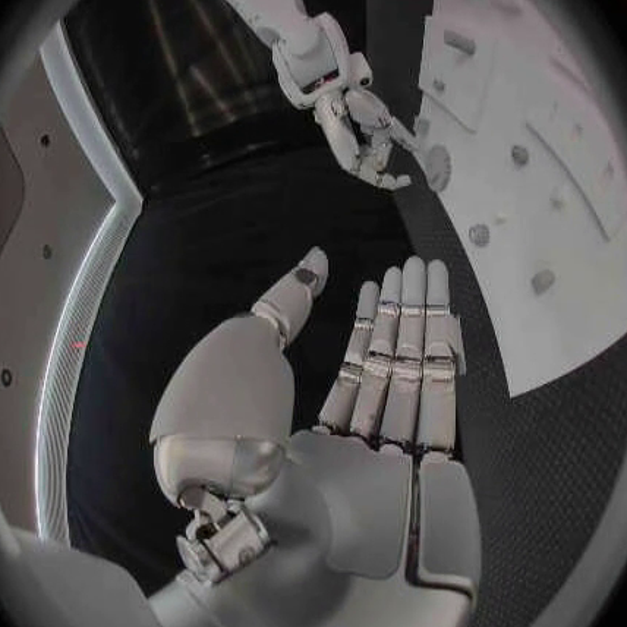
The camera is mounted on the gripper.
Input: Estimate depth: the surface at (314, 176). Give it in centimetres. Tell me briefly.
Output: In this image, the depth of the surface at (314, 176) is roughly 103.9 cm.
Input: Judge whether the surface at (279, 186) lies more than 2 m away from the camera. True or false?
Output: false
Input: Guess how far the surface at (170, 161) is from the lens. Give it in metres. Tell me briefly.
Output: The camera sees the surface at (170, 161) at a depth of 1.096 m.
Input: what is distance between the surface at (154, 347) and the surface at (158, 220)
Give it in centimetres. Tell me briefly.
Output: A string stretched from the surface at (154, 347) to the surface at (158, 220) would measure 85.1 cm.
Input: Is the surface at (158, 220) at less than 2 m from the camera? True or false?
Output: true
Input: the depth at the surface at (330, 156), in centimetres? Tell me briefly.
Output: Along the camera's viewing axis, the surface at (330, 156) is 112.9 cm out.
